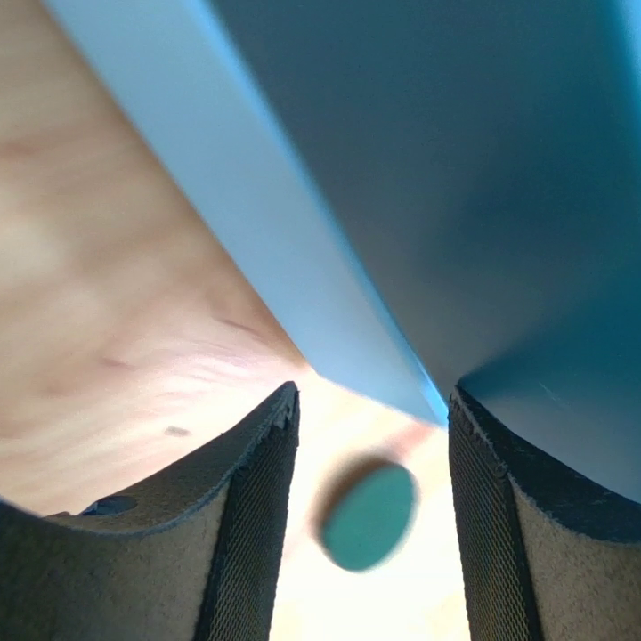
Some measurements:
Is the green disc at <369, 515> at a distance of less than 19cm from the tips of the gripper fingers? True or false?
Answer:
True
